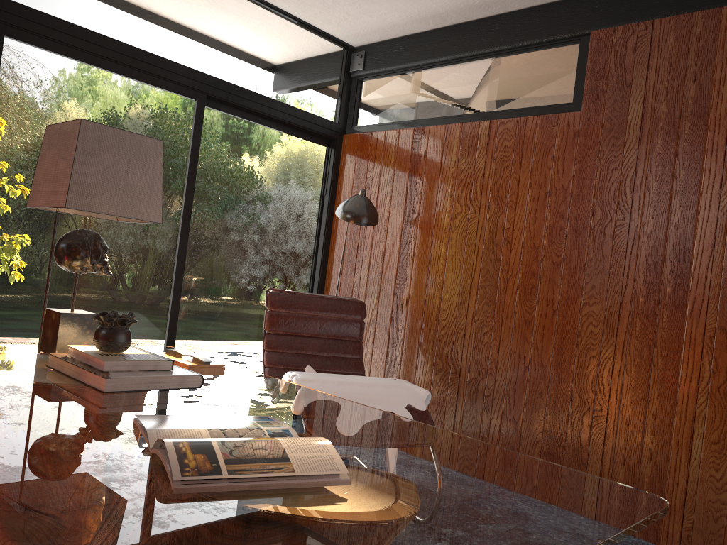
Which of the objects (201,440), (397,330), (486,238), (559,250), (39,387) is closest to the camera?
(201,440)

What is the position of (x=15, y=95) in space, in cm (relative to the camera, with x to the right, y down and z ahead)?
(-157, -80, 283)

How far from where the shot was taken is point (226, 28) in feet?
11.8

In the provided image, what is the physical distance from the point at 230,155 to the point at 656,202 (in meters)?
2.33

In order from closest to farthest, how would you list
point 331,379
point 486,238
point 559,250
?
point 331,379 → point 559,250 → point 486,238

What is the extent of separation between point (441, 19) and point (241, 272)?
1.93 m

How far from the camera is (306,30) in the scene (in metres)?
4.03

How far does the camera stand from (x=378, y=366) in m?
3.91

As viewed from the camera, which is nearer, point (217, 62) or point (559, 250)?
point (559, 250)

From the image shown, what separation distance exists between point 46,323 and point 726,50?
2918 millimetres

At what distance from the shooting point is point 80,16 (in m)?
3.01

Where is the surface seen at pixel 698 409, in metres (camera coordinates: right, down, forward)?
(1.43, 0.58, 2.68)

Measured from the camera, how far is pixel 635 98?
2985mm

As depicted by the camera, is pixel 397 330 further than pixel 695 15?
Yes

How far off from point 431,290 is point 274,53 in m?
1.74

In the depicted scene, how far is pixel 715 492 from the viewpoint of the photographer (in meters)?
2.61

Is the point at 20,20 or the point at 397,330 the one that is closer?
the point at 20,20

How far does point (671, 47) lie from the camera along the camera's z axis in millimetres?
2895

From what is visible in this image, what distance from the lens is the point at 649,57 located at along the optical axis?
2956 millimetres

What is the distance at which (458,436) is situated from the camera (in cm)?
155

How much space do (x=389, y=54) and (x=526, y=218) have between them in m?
1.54

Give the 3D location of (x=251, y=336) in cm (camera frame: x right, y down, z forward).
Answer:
(-70, 40, 396)

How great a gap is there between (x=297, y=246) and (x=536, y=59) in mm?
1858
